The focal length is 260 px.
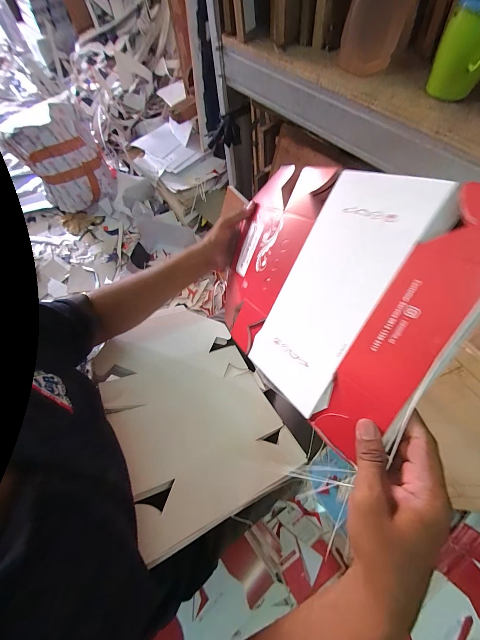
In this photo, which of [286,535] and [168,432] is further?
[286,535]

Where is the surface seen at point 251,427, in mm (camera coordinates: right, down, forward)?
(19, 185, 457)

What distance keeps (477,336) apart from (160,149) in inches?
52.78

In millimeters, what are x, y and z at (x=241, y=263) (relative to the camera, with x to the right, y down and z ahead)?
(3, -98, 455)

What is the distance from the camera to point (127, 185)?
1.343 meters

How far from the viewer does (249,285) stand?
1.376 ft

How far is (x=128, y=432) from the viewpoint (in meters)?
0.392

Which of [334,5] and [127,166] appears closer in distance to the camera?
[334,5]

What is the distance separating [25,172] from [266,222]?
6.725ft

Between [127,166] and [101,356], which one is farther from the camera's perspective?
[127,166]

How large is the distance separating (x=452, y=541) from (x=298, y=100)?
971 mm

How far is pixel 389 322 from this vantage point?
0.816 feet

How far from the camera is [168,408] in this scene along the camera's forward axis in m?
0.441

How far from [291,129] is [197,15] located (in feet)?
1.565

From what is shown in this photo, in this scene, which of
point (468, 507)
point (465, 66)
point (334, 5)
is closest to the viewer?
point (465, 66)

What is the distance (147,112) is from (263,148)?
3.511ft

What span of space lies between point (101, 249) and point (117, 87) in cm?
100.4

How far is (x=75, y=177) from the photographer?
1269 mm

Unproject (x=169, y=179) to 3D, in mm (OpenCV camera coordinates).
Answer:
(-307, -609, 1114)

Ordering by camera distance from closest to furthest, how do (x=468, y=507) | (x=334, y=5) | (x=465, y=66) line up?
1. (x=465, y=66)
2. (x=334, y=5)
3. (x=468, y=507)

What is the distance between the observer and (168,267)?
1.532ft

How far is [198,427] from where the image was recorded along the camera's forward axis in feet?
1.418

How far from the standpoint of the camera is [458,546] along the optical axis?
591 mm
